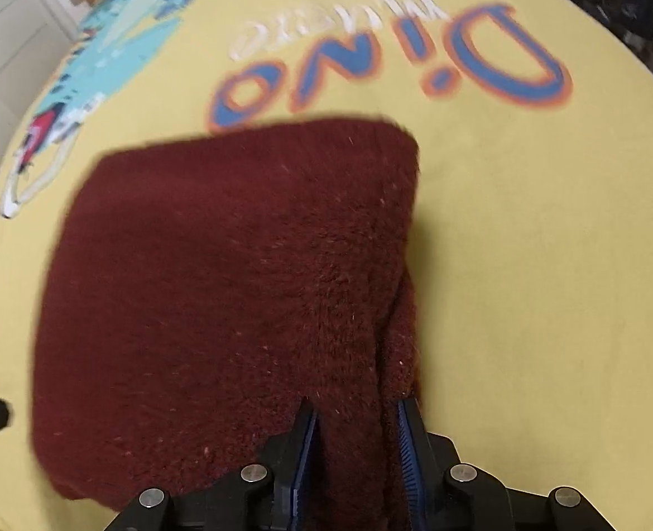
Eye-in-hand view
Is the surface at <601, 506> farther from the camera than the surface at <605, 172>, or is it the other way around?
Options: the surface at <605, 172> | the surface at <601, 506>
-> the surface at <605, 172>
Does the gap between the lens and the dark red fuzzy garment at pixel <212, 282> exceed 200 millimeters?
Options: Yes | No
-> No
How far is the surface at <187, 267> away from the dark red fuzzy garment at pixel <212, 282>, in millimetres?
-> 16 millimeters
